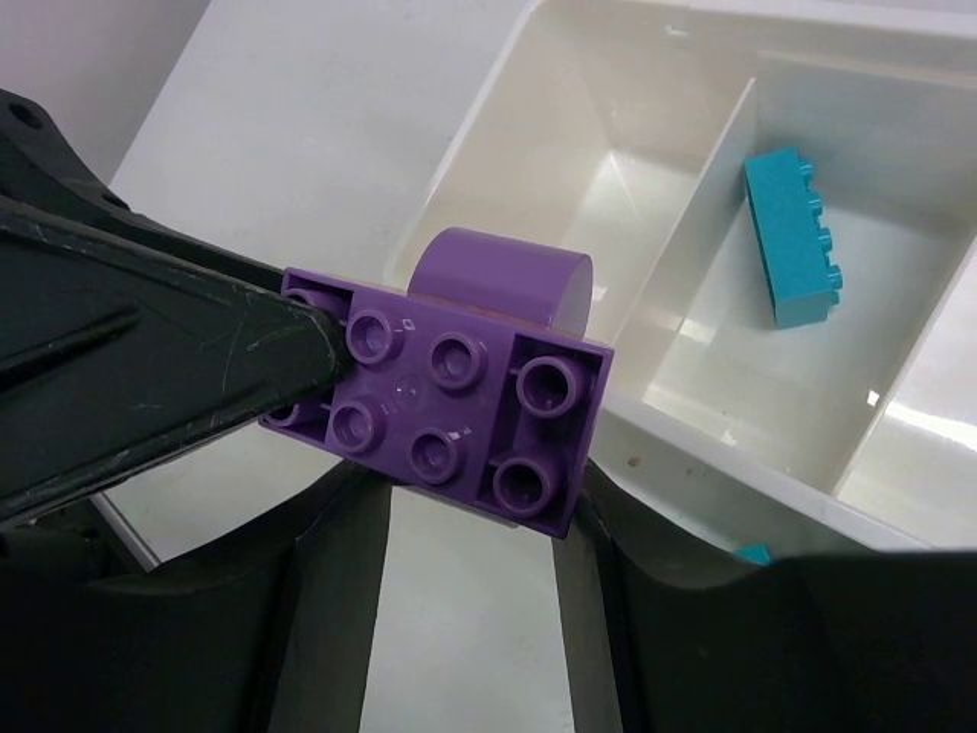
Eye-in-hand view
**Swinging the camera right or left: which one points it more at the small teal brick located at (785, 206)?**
Right.

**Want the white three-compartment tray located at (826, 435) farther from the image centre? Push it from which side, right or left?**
Left.

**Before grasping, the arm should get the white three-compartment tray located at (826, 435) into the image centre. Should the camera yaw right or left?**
Right.

